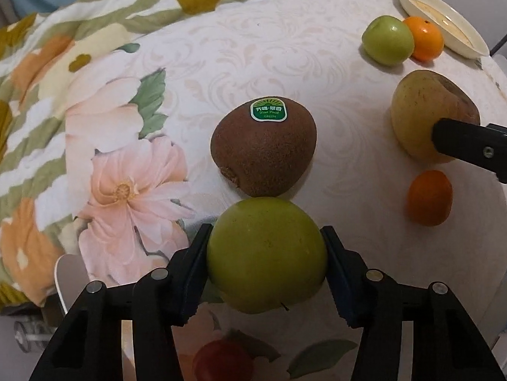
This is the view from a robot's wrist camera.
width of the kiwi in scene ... 5.0 centimetres
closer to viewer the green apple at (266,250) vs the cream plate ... The green apple
